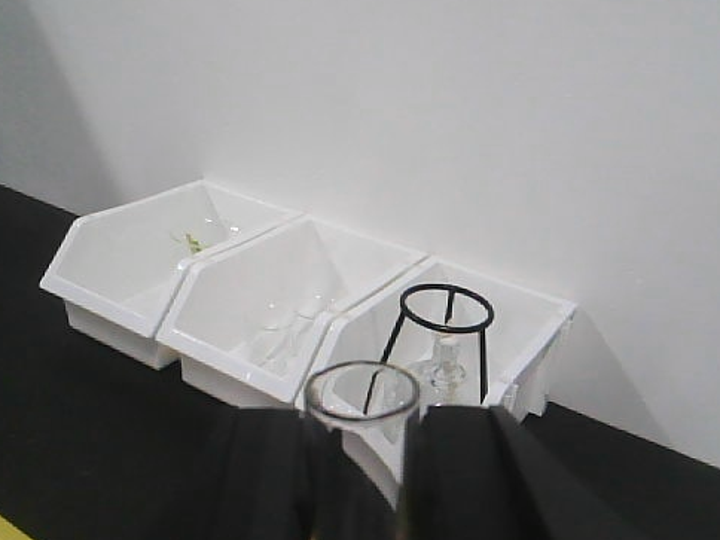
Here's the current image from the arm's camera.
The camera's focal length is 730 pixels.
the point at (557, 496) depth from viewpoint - 0.087 m
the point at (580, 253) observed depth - 0.684 m
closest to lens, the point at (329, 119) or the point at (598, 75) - The point at (598, 75)
